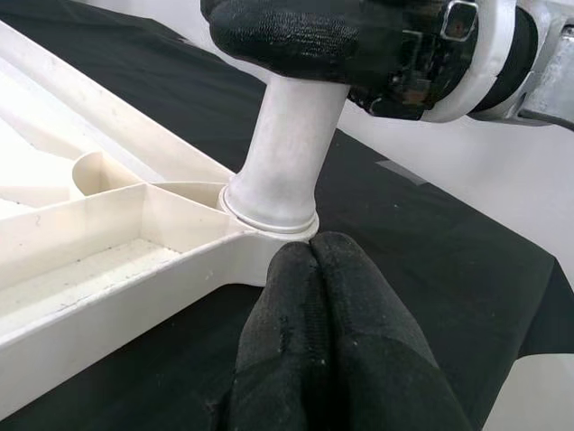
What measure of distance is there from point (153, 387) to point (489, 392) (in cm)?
18.8

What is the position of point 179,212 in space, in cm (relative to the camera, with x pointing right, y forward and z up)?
(-5.6, 19.2, 0.1)

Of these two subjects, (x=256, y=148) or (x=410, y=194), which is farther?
(x=410, y=194)

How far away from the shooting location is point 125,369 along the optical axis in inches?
5.90

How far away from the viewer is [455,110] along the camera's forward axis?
15.1 cm

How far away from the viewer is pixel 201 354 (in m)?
0.165

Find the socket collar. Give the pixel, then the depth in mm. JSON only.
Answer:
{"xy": [282, 235], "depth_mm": 192}

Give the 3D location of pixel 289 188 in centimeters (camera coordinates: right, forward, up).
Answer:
(0.1, 18.4, 1.3)

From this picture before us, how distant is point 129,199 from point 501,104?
0.181 m

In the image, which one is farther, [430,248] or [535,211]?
[535,211]

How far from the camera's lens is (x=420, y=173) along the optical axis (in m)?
0.531

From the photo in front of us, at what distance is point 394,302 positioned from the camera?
6.8cm

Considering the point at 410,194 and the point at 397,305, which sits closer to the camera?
the point at 397,305

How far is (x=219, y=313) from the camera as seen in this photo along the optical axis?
18.8 centimetres

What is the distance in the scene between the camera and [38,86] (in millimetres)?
278

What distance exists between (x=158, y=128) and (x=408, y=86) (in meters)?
0.168

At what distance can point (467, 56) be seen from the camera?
0.451ft

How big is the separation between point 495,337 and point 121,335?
0.789ft
